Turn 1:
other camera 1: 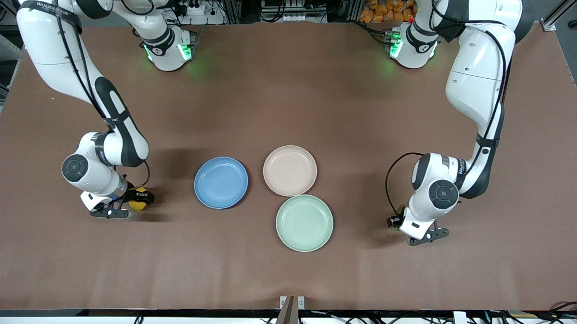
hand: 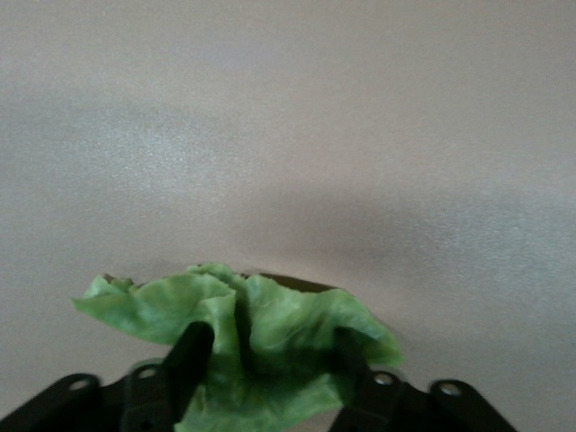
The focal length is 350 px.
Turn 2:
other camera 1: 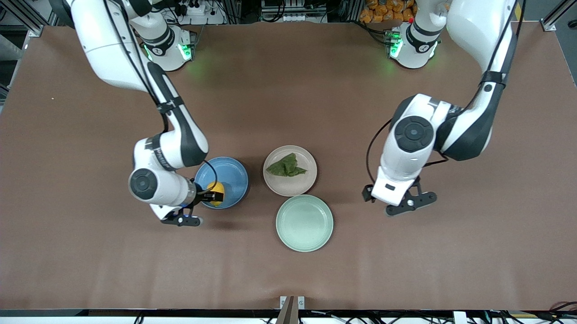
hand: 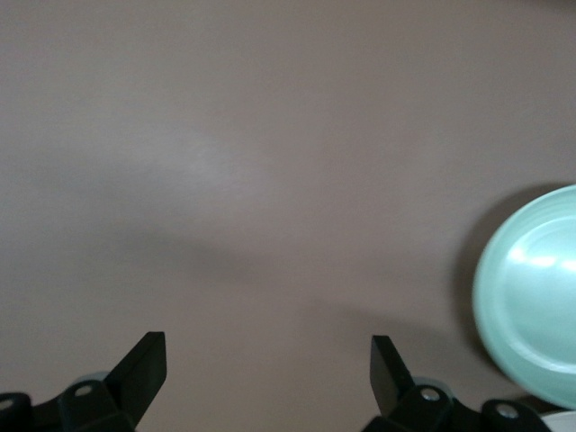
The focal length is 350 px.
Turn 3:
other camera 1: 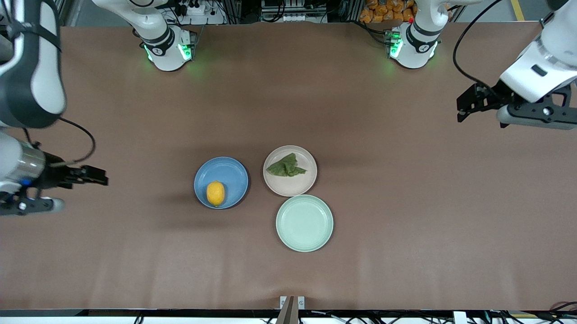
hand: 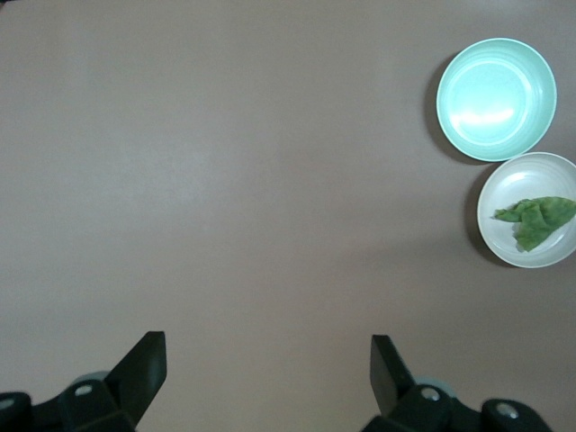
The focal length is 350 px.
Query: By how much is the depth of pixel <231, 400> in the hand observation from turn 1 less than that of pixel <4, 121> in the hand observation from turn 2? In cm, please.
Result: 26.7cm
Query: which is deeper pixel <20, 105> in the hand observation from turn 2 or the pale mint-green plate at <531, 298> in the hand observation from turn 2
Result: Pixel <20, 105> in the hand observation from turn 2
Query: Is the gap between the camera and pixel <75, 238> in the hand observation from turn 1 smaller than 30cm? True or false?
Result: True
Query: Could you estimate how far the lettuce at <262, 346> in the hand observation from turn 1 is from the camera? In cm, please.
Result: Roughly 13.1cm
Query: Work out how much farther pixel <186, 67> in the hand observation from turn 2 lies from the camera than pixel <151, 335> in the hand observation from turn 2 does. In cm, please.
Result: Roughly 22.7cm
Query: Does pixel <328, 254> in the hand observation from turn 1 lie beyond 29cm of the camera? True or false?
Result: False
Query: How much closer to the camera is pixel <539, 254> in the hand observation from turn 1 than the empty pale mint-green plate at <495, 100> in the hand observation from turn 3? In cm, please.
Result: 44.5cm
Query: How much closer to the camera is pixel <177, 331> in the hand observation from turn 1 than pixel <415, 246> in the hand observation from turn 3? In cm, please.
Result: 47.7cm
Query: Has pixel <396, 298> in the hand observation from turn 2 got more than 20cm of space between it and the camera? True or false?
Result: True
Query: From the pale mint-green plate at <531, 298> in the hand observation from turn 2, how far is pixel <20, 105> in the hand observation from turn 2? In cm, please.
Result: Roughly 57.7cm
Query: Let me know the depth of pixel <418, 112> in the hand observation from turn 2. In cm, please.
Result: Roughly 34.1cm
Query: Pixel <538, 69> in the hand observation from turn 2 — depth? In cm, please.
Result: Roughly 32.7cm
